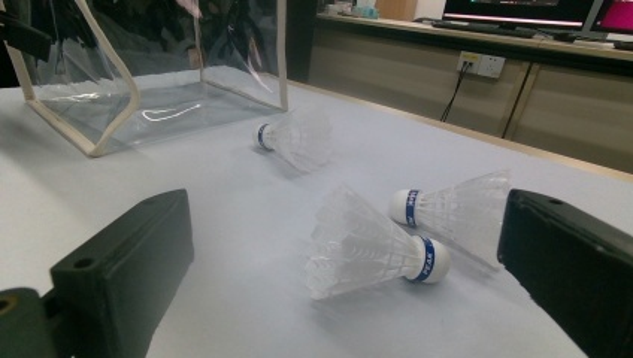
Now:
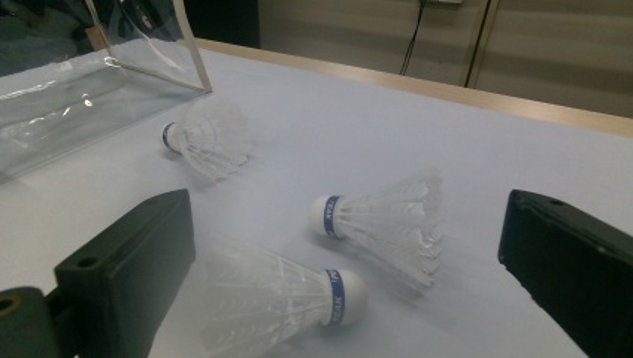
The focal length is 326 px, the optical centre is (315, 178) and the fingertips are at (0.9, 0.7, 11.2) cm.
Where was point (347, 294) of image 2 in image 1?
[436, 254]
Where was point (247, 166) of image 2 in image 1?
[325, 167]
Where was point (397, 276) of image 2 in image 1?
[467, 261]
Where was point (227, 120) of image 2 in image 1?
[315, 127]
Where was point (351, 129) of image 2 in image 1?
[412, 153]
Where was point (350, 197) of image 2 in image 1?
[428, 192]
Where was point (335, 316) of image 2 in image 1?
[425, 269]
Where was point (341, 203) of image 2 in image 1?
[421, 195]
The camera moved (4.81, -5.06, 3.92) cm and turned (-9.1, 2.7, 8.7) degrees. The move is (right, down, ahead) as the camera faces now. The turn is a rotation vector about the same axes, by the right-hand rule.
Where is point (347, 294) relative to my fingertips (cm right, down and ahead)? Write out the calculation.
Same point in image 1: (436, 254)
Lens distortion: small
With the camera's turn undone = (436, 254) rotated by (9.1, -2.7, -8.7) degrees = (423, 183)
Shift in y = 183 - 294 = -111 px
Pixels from centre = 183 - 178 = 5 px
Depth = (focal length * move down - pixels from centre * move ahead) / shift = (326 * (-5.06) - 5 * 3.92) / (-111) = (-1649.56 - 19.6) / (-111) = -1669.16 / (-111) = 15.0 cm
Right of the camera = (x - centre x) * depth / focal length = (347 - 315) * 15.0 / 326 = 1.5 cm
Down from the camera = (y - centre y) * depth / focal length = (294 - 178) * 15.0 / 326 = 5.3 cm
From the fingertips = (right, down, depth) - fingertips = (1.5, 5.3, 15.0) - (0.9, 0.7, 11.2) = (0.6, 4.6, 3.8) cm
Is that point where the fingertips would close? no
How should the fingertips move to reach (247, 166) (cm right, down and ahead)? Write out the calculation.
Same point in image 1: (325, 167)
Lens distortion: small
With the camera's turn undone = (325, 167) rotated by (9.1, -2.7, -8.7) degrees = (304, 114)
Shift in x = 304 - 247 = 57 px
Pixels from centre = 304 - 315 = -11 px
Depth = (focal length * move right - pixels from centre * move ahead) / shift = (326 * 4.81 - (-11) * 3.92) / 57 = (1568.06 - (-43.12)) / 57 = 1611.18 / 57 = 28.3 cm
Right of the camera = (x - centre x) * depth / focal length = (247 - 315) * 28.3 / 326 = -5.9 cm
Down from the camera = (y - centre y) * depth / focal length = (166 - 178) * 28.3 / 326 = -1.0 cm
From the fingertips = (right, down, depth) - fingertips = (-5.9, -1.0, 28.3) - (0.9, 0.7, 11.2) = (-6.8, -1.7, 17.1) cm
Is that point where the fingertips would close? no
